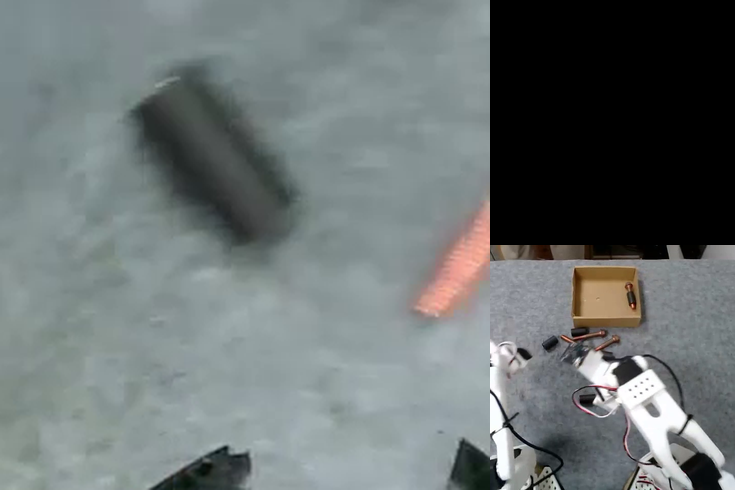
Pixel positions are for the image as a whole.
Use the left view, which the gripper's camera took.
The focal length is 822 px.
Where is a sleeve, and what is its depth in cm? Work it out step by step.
Location: (214, 155)
Endpoints: (159, 83), (275, 240)
Apparent size = √((275 - 159)² + (240 - 83)²) = 195 px
Physical size ≈ 3.9 cm
Depth = focal length · physical size / apparent size = 822 · 3.9 / 195 = 16.4 cm
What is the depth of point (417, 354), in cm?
18.8
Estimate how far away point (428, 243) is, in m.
0.179
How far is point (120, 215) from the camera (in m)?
0.175
